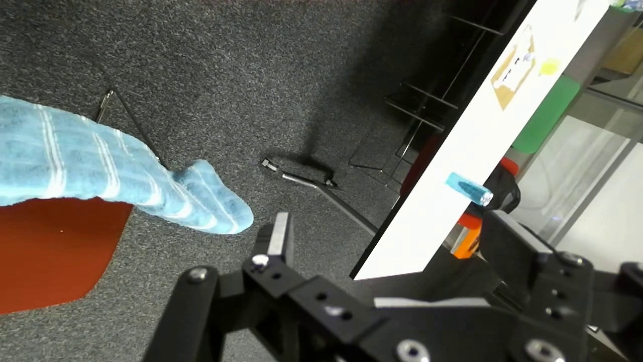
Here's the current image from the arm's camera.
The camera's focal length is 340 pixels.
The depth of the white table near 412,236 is 4.6 ft.
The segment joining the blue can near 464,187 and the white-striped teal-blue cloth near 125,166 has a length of 3.7 ft.
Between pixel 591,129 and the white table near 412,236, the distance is 8.1 ft.
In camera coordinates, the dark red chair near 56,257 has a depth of 2.5 ft.
